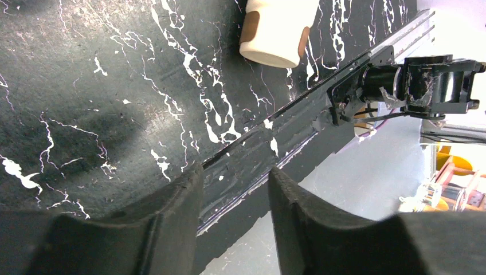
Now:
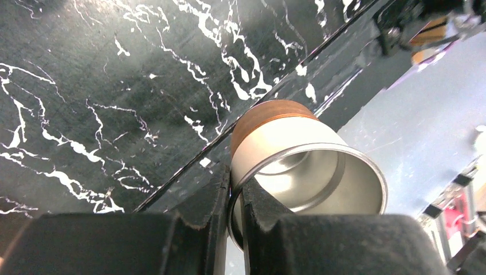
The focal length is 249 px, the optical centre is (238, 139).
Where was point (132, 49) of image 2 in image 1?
[111, 70]
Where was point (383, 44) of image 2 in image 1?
[334, 115]
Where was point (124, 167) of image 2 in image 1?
[65, 199]
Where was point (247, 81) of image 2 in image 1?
[219, 124]
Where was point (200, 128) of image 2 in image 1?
[165, 165]
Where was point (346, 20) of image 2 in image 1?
[308, 88]
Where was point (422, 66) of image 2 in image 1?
[361, 138]
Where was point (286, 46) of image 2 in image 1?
[258, 99]
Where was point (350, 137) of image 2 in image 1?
hidden
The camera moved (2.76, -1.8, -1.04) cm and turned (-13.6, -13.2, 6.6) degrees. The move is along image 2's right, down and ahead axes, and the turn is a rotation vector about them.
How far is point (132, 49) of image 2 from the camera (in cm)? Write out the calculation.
Match in image 1: (111, 70)
Lens distortion: small
Without the rotation = (111, 70) rotated by (13.6, 13.2, -6.6) degrees = (159, 23)
Disparity in x = 159 - 132 = 27 px
Pixels from centre = 159 - 238 = -79 px
Depth = (focal length × move right - pixels from centre × move ahead) / disparity = (249 × 2.76 - (-79) × (-1.04)) / 27 = (687.24 - 82.16) / 27 = 605.08 / 27 = 22.4 cm
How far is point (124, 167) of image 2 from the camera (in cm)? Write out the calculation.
Match in image 1: (65, 199)
Lens distortion: small
Without the rotation = (65, 199) rotated by (13.6, 13.2, -6.6) degrees = (147, 149)
Disparity in x = 147 - 124 = 23 px
Pixels from centre = 147 - 238 = -91 px
Depth = (focal length × move right - pixels from centre × move ahead) / disparity = (249 × 2.76 - (-91) × (-1.04)) / 23 = (687.24 - 94.64) / 23 = 592.6 / 23 = 25.8 cm
